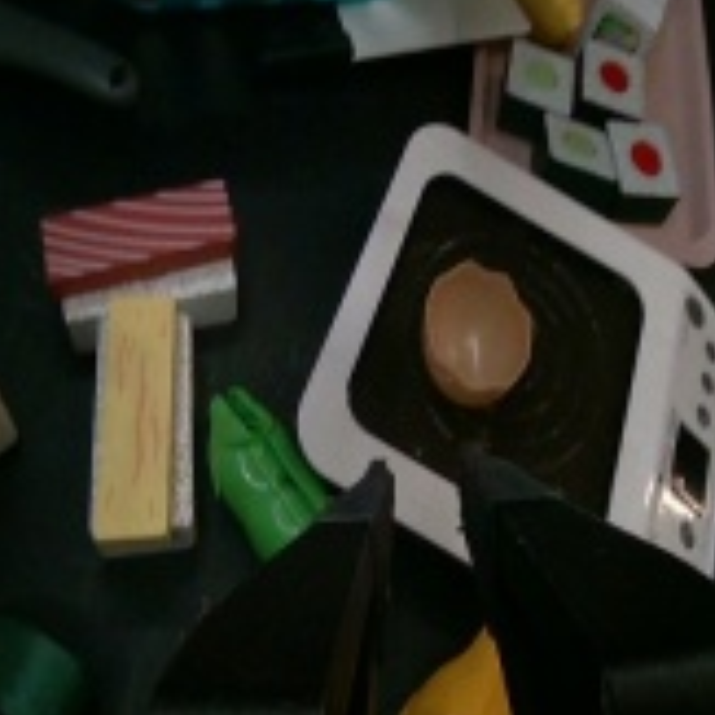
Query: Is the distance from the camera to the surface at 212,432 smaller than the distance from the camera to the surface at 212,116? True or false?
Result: True
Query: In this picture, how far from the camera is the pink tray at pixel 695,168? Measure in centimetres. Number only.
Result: 38.7
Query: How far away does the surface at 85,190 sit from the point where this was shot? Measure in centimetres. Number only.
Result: 33.1
